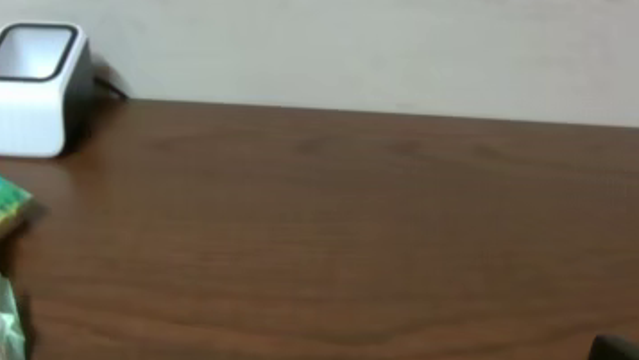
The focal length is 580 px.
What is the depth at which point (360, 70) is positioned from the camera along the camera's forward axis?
586mm

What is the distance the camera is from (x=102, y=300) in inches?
13.39

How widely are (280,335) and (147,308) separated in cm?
8.1

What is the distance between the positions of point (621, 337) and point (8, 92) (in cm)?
47.1

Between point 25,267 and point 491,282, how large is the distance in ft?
0.985

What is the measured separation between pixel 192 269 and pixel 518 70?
386 millimetres

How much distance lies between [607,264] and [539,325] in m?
0.092

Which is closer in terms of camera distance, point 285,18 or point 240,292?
point 240,292

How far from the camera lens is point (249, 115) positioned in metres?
0.582

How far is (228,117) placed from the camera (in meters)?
0.575

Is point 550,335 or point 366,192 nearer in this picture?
point 550,335

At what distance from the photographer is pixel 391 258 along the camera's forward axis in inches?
15.54

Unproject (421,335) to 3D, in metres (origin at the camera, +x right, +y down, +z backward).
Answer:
(0.057, 0.089, -0.335)

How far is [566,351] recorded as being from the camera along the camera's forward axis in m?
0.332

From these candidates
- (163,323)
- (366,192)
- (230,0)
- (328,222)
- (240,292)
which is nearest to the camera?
(163,323)

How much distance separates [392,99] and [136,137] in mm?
257

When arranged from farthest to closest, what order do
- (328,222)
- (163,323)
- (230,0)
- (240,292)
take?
1. (230,0)
2. (328,222)
3. (240,292)
4. (163,323)

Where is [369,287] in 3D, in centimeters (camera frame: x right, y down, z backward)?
(3.1, 6.8, -36.9)

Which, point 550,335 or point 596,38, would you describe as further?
point 596,38

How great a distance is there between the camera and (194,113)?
57.9 centimetres

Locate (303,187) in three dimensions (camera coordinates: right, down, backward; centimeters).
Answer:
(-1.4, 0.6, -47.0)

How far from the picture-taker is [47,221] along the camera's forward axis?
40.5 cm

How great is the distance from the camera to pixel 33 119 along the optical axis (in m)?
0.461
